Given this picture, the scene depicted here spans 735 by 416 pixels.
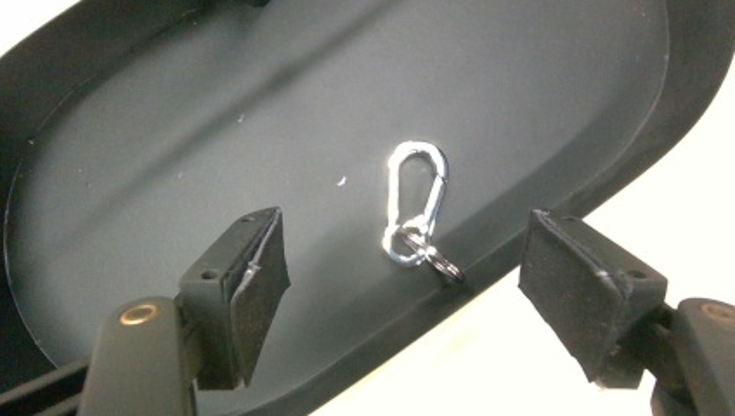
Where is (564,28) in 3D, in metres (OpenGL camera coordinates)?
(0.084, 0.076, -0.157)

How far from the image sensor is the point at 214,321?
67mm

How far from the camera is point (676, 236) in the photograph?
15.2cm

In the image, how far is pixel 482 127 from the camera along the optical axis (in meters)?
0.153

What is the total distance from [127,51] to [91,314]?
0.107 meters

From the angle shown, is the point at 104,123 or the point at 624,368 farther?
the point at 104,123

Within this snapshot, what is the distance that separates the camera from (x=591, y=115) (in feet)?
0.506

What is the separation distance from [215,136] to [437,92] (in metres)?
0.092

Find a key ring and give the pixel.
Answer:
[416, 208]

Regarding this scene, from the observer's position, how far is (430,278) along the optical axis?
0.486 ft

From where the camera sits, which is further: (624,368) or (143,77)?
(143,77)

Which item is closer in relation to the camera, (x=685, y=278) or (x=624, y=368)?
(x=624, y=368)

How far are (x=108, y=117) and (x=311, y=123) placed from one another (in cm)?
8.2

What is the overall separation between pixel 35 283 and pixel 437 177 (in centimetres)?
16.4

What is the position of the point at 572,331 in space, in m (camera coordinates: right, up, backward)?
(0.044, -0.027, -0.079)

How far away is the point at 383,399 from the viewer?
14.3 centimetres

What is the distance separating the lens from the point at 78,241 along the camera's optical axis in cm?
14.8

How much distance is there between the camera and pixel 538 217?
3.62 inches

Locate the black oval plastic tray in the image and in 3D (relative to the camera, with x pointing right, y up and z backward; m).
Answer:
[175,141], at (-0.077, 0.027, -0.151)
